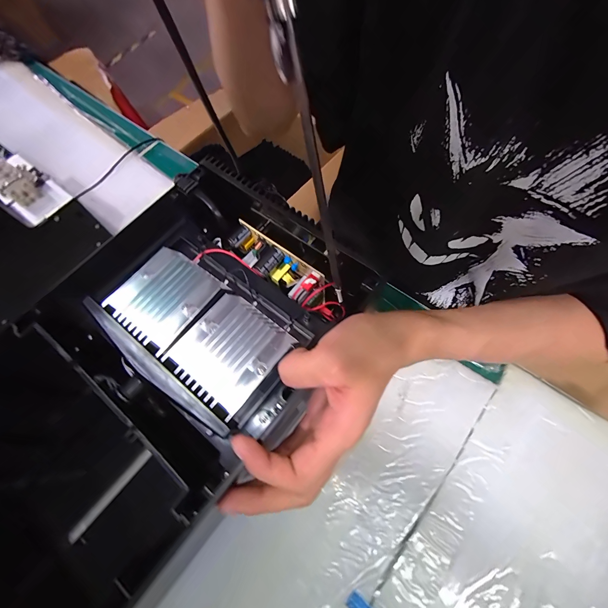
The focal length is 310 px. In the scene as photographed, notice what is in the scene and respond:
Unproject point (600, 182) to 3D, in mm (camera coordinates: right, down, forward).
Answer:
(175, -72, 182)

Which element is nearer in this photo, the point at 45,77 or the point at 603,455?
the point at 603,455

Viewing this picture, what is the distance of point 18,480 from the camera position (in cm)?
27.4

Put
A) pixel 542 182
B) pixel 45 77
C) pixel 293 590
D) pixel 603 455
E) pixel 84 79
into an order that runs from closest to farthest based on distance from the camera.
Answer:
pixel 542 182 → pixel 293 590 → pixel 603 455 → pixel 45 77 → pixel 84 79

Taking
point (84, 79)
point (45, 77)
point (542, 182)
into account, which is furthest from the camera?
point (84, 79)

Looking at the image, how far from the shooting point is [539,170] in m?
0.205

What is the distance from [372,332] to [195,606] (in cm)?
26.6

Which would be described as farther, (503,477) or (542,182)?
(503,477)

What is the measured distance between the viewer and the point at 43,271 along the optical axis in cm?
36.9

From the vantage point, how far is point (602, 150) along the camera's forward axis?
0.173 meters

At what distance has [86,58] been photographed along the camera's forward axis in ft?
3.657

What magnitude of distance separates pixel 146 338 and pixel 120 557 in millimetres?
184

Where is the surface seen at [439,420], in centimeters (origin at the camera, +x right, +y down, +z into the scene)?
(13.1, 11.2, 29.8)

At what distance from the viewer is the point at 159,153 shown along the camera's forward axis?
490 mm

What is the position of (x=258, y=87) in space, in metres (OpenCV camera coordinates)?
(-0.036, -0.172, 0.245)

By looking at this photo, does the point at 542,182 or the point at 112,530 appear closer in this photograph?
the point at 542,182

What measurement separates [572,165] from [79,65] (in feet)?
5.013

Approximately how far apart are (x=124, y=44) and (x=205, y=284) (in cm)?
237.9

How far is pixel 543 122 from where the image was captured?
184 millimetres

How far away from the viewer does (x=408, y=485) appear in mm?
276

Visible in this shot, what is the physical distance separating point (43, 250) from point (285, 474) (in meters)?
0.378

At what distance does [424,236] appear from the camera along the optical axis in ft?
0.927

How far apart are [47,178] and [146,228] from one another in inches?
8.62
